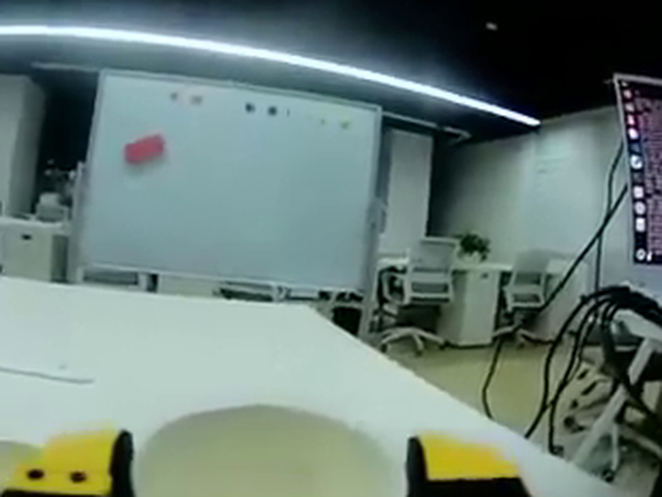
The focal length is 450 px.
point x=549, y=249 depth value - 4.89 meters
point x=307, y=86 depth value - 5.13 meters
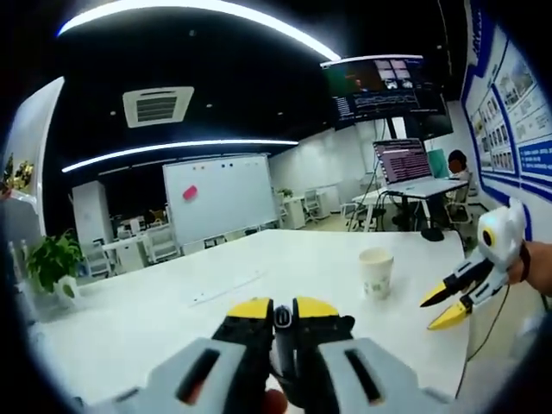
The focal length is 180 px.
point x=360, y=156 depth value - 4.44 meters
point x=310, y=245 depth value - 0.77 meters
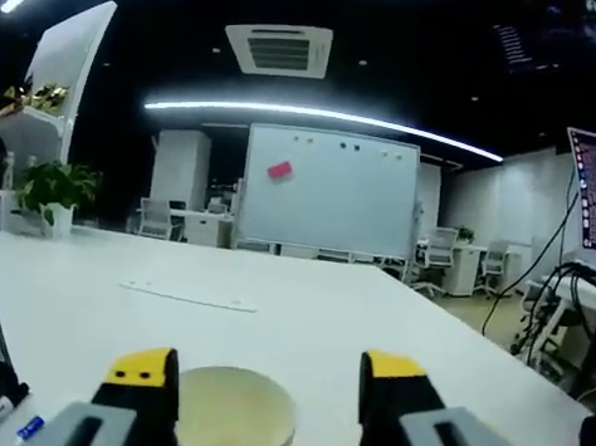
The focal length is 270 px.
point x=326, y=362 depth value - 0.31 meters
point x=257, y=342 depth value - 0.35 meters
